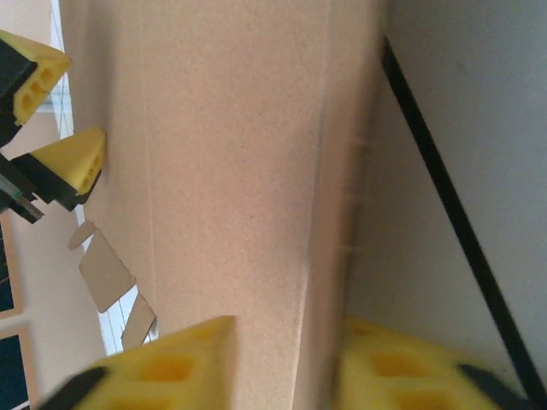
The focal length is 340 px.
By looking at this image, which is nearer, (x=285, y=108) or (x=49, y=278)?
(x=285, y=108)

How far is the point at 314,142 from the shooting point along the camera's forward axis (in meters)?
0.104

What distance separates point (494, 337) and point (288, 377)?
86 mm

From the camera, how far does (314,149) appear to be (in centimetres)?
10.4

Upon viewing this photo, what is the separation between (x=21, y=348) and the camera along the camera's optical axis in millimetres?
542

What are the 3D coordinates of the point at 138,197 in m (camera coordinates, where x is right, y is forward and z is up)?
(-0.104, 0.260, 0.008)

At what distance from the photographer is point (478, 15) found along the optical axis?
0.215 ft

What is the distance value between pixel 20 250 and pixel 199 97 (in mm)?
598

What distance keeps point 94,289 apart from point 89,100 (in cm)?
19.9

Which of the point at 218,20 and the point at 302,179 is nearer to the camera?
the point at 302,179

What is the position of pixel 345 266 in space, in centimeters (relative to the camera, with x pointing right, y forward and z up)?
(2.1, 9.8, -1.7)

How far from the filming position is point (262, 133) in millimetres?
124

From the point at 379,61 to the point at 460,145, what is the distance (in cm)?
2.8

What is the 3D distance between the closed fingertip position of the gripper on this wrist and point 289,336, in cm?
4.1

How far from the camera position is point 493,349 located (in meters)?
0.072

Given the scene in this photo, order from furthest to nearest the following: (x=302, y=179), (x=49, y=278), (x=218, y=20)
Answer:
(x=49, y=278) > (x=218, y=20) > (x=302, y=179)

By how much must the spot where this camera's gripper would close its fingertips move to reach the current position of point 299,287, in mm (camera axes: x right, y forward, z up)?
(7, 28, 6)

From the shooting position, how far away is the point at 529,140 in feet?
0.204

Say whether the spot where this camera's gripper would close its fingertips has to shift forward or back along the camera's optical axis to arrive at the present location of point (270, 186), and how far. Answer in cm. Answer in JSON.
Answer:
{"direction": "forward", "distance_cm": 3.3}

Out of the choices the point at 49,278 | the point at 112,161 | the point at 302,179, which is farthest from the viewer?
the point at 49,278

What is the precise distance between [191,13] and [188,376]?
0.155m

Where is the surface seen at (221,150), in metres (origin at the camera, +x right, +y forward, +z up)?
(-0.023, 0.151, 0.026)

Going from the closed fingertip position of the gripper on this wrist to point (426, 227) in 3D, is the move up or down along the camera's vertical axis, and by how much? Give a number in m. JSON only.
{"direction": "up", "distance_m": 0.030}

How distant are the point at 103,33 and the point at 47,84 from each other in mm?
90

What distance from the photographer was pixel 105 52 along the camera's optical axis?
281 mm

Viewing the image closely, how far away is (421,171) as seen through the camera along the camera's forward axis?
0.080 meters

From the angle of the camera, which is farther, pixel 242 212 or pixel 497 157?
pixel 242 212
